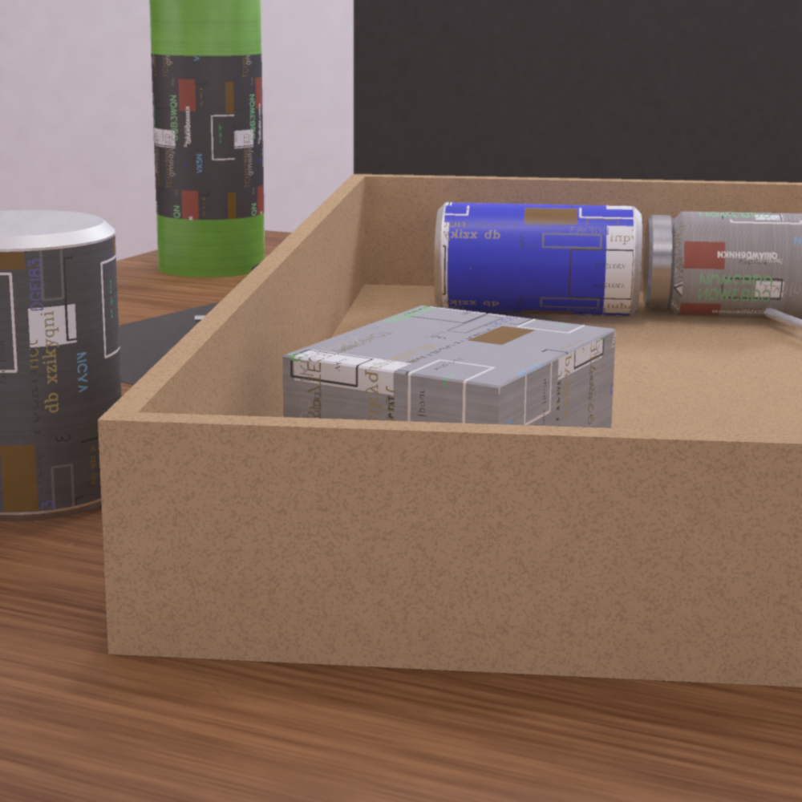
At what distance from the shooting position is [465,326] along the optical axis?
2.235 ft

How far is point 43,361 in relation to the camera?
0.585 meters

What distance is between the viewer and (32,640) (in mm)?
496

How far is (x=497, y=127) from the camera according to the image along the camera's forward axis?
1.445m

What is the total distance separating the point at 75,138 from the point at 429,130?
103.69 inches

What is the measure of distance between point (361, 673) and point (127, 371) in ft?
1.280

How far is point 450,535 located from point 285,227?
3615 mm

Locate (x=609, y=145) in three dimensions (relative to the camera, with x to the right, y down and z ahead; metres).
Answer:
(0.186, -0.228, 1.405)

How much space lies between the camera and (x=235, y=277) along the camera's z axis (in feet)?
3.571

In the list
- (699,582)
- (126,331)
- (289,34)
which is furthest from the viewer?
(289,34)

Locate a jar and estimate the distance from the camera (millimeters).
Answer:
[723,264], 923 millimeters

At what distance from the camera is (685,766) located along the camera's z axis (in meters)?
0.420

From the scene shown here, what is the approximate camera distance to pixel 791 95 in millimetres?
1329

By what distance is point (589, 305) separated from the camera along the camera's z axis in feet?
3.083

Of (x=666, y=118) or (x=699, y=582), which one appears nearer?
(x=699, y=582)

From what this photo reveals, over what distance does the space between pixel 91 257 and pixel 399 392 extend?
127 mm

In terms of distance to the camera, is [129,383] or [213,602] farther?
[129,383]

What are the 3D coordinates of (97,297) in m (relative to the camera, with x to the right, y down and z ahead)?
(-0.115, -0.039, 0.596)
